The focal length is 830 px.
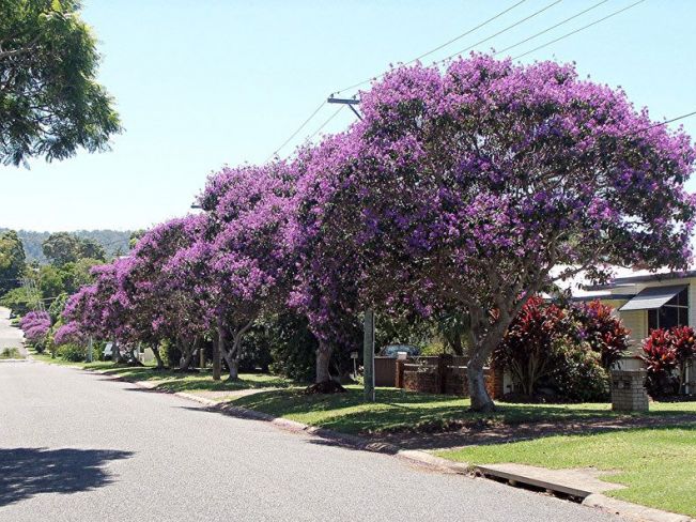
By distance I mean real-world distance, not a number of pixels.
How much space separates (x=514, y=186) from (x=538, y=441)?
5.17 meters

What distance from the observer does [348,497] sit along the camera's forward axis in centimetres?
988

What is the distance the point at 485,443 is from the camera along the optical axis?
1513 centimetres

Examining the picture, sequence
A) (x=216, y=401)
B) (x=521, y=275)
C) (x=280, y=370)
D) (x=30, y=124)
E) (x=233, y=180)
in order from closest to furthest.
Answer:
1. (x=30, y=124)
2. (x=521, y=275)
3. (x=216, y=401)
4. (x=233, y=180)
5. (x=280, y=370)

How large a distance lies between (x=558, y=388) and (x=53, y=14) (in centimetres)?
1626

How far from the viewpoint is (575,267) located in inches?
856

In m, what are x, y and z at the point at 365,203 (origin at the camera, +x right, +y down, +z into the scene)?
(0.35, -1.17, 17.00)

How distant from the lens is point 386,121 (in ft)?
55.9

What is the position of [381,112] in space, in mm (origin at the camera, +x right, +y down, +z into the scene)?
(685, -3064, 17134)

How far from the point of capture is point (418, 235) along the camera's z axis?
15.9m

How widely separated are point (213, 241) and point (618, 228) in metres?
20.3

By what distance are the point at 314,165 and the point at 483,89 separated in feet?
15.5

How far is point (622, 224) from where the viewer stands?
17.3m

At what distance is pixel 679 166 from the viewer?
56.4 feet

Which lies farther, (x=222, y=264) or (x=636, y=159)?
(x=222, y=264)

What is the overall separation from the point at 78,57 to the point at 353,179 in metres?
5.75

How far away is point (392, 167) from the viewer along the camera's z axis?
16.6m

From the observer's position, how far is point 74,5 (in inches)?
576

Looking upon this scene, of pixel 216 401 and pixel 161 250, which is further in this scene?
pixel 161 250

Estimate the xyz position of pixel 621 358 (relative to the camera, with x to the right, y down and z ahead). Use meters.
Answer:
(7.87, 2.81, 23.88)

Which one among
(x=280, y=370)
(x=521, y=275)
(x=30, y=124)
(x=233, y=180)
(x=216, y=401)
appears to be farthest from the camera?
(x=280, y=370)

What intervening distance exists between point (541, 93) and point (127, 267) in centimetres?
3519

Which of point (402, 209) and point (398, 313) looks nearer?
point (402, 209)
